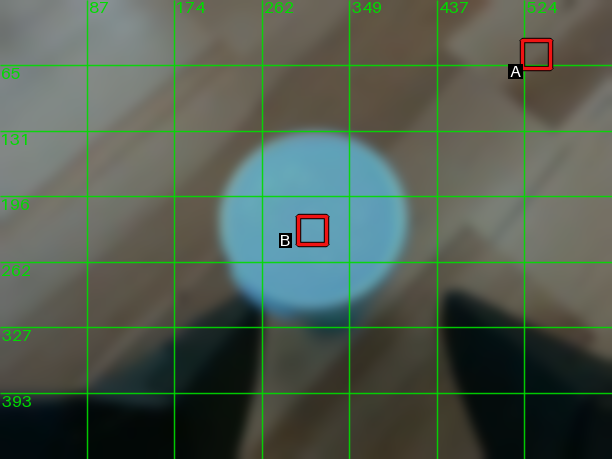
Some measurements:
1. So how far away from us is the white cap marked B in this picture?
0.058 m.
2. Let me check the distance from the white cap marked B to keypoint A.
Looks like 0.122 m.
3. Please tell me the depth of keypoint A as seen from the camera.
That's 0.137 m.
